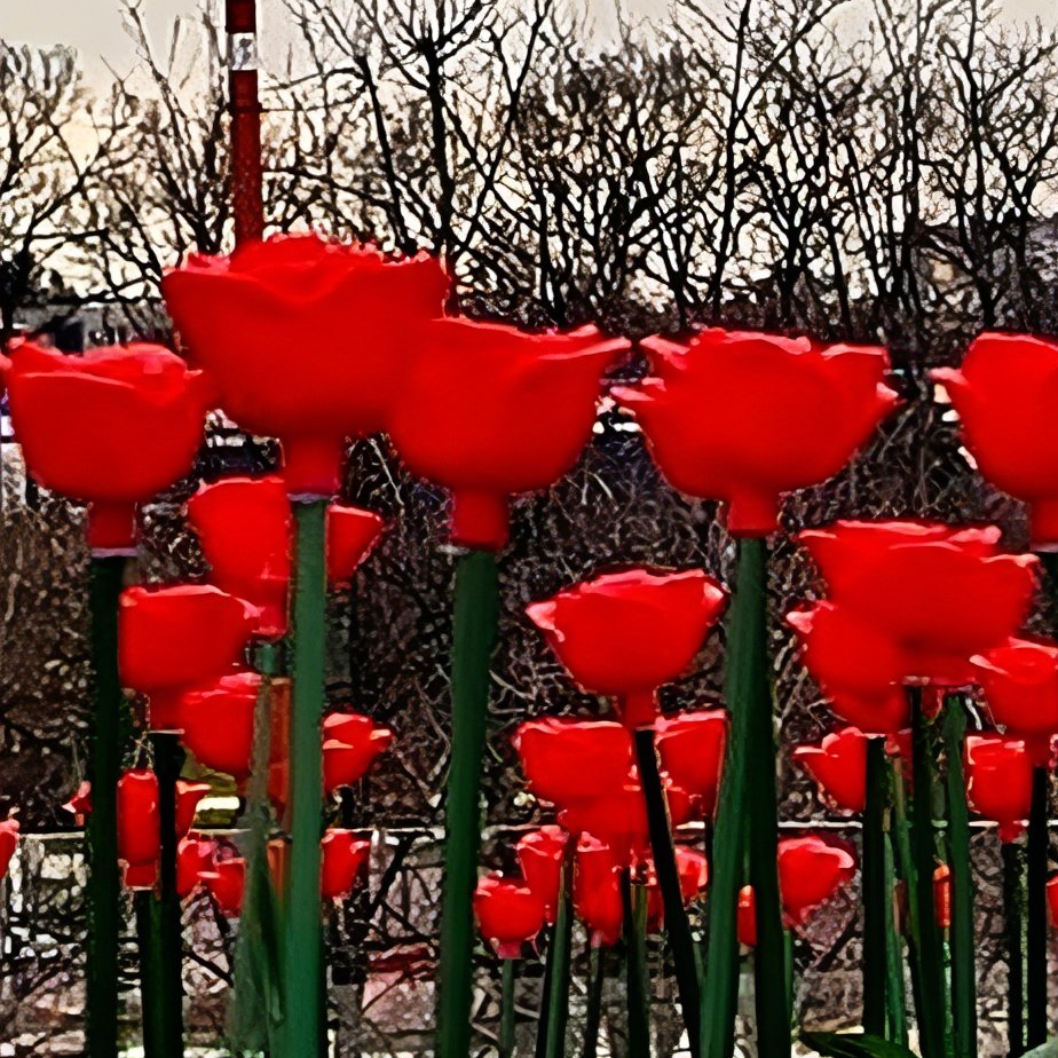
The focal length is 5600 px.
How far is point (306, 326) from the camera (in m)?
1.66
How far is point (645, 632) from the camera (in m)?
2.08
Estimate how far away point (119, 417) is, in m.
1.77
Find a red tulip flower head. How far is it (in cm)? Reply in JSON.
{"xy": [306, 341], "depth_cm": 165.4}
